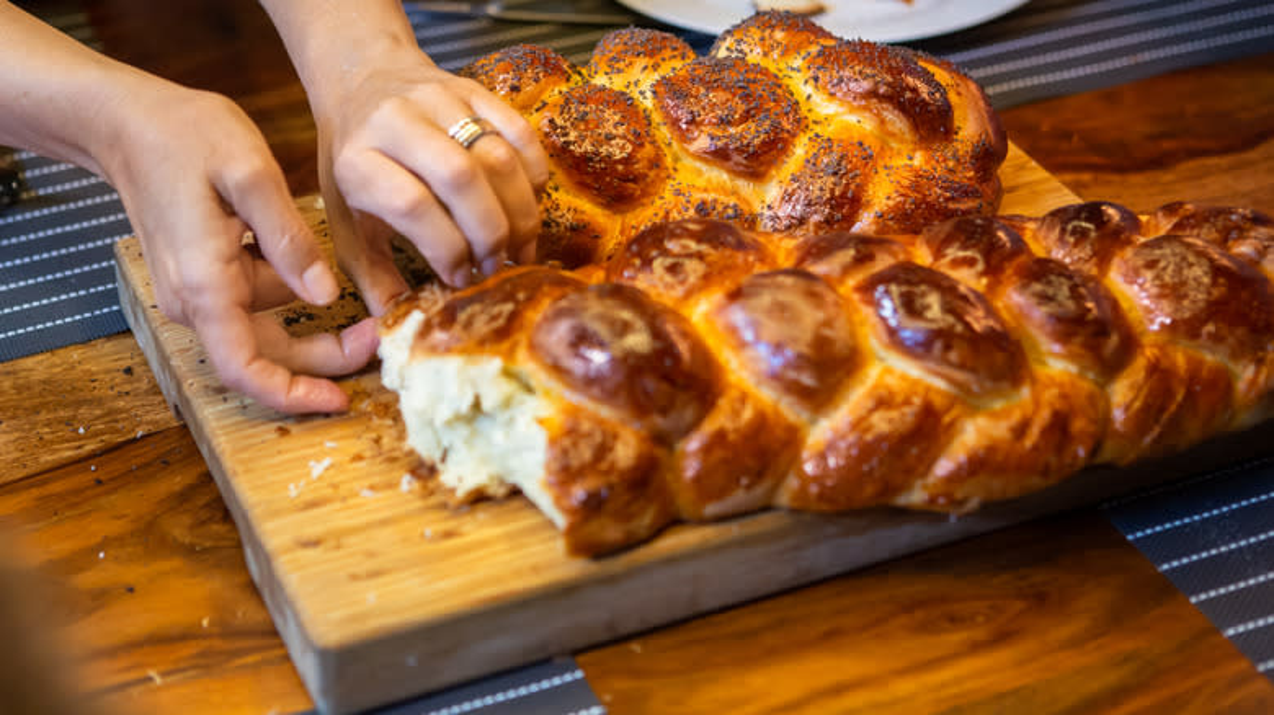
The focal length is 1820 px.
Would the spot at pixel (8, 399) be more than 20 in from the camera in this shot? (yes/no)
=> Yes
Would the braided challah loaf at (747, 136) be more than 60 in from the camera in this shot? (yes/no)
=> No
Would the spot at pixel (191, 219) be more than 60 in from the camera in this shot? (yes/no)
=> No
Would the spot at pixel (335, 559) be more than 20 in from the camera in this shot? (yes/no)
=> Yes
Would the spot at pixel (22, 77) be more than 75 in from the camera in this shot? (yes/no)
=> No
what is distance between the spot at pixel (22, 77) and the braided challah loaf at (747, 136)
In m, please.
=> 0.322 m
